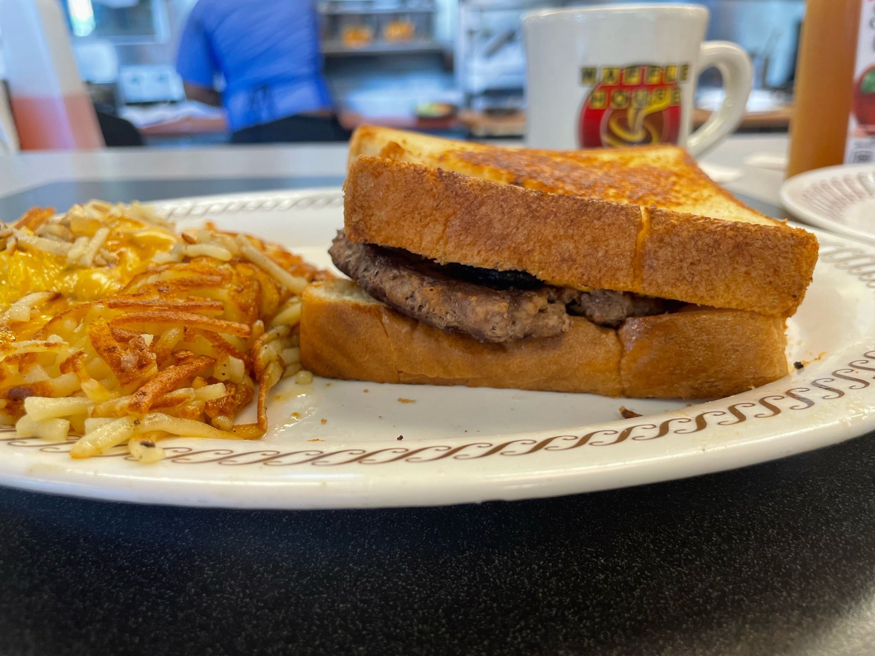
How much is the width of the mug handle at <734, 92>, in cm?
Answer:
The mug handle at <734, 92>: about 2.6 cm.
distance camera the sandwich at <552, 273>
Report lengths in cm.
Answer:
Somewhere near 20.4 cm.
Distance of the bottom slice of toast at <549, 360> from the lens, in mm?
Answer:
It's about 213 mm away.
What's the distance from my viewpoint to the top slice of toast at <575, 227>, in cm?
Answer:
Depth: 20.2 cm.
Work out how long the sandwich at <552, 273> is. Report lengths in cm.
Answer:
It measures roughly 11.8 cm.
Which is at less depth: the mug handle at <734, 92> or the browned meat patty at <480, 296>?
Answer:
The browned meat patty, I think.
